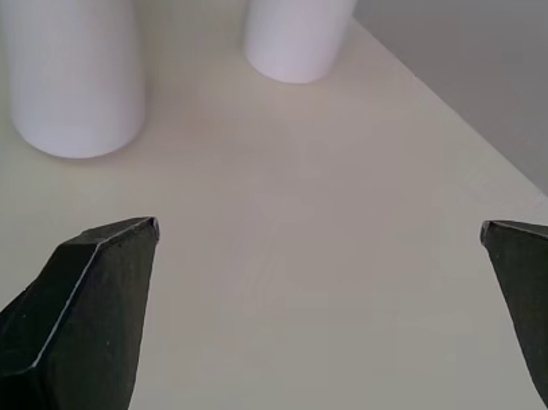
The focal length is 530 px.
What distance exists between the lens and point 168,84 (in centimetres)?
38.9

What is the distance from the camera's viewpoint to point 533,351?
87mm

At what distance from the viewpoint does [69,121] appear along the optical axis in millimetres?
296

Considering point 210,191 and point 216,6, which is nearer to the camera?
point 210,191

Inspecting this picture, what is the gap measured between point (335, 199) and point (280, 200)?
4.0 centimetres

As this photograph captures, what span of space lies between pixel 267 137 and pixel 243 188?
2.04 inches

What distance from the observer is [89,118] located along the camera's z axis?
11.80 inches

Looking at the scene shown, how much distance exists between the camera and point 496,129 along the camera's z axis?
17.65 inches

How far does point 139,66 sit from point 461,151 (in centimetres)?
25.7

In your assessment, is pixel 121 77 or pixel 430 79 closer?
pixel 121 77

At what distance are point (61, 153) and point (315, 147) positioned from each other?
0.174 m

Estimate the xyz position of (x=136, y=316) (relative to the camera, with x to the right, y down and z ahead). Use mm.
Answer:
(-24, 19, 93)

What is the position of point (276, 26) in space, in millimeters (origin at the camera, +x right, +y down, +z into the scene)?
(2, -122, 358)

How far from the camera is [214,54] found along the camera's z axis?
419 mm

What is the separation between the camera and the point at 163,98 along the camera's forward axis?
37.9 centimetres

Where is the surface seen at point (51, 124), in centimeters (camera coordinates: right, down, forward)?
(-12.5, -4.6, 29.8)

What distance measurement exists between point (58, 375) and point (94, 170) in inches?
11.20

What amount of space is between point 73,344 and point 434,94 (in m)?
0.436

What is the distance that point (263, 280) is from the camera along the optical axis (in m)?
0.316

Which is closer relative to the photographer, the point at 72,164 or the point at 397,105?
the point at 72,164

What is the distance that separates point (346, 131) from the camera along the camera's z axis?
1.330 ft
